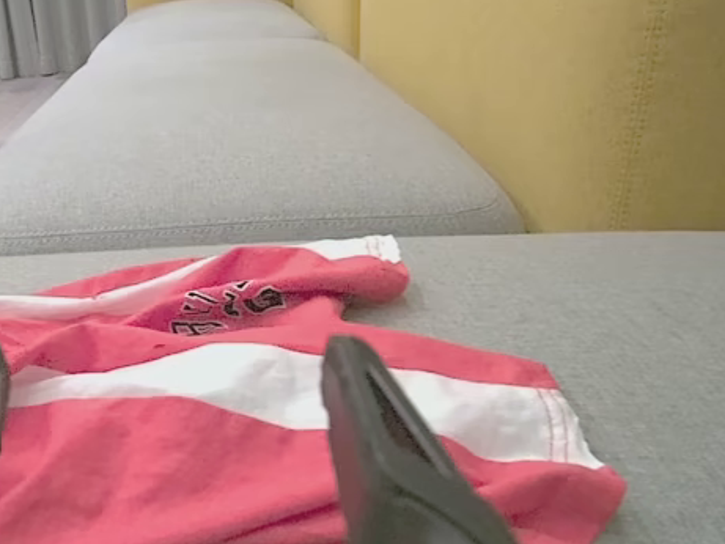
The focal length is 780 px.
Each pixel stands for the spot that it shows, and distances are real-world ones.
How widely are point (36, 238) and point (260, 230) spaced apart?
0.656 feet

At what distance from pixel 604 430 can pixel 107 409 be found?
7.42 inches

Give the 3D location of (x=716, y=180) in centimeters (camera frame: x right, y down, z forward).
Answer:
(26.0, -6.8, 67.7)

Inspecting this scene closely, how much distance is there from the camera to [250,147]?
31.30 inches

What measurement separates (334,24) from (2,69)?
7.900ft

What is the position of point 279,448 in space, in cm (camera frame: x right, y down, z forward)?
(-2.8, 6.1, 26.6)

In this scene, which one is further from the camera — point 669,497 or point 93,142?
point 93,142

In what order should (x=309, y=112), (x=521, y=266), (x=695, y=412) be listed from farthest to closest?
(x=309, y=112), (x=521, y=266), (x=695, y=412)

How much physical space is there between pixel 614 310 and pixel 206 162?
0.440 meters

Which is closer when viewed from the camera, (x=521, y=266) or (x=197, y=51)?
(x=521, y=266)

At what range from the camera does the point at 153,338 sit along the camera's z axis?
0.302 m

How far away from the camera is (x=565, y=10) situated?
2.397 feet

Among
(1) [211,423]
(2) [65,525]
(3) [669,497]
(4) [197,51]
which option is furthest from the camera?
(4) [197,51]

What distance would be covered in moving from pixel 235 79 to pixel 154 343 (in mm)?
904

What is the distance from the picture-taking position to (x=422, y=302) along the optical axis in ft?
1.378

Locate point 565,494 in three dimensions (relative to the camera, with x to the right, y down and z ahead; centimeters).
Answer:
(6.2, 7.1, 26.7)

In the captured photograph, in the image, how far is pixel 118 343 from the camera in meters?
0.298

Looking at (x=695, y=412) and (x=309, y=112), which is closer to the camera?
(x=695, y=412)

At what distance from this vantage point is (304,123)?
0.900m

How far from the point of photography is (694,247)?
540 millimetres

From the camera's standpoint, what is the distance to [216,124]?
0.869m

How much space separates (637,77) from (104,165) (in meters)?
0.459

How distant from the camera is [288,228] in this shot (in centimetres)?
69.7
